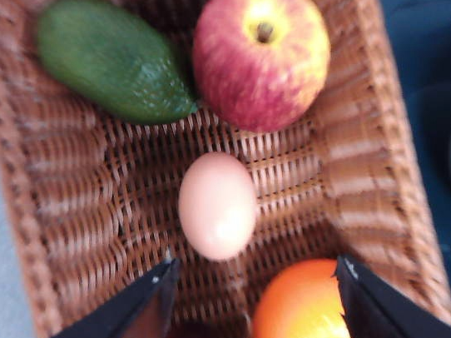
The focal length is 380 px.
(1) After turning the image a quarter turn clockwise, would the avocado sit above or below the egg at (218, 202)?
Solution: above
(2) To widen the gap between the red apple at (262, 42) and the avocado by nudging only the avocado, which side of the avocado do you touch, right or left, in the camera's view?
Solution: right
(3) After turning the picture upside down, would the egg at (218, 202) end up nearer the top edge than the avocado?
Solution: yes
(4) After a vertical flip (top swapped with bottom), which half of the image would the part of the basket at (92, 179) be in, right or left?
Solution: left
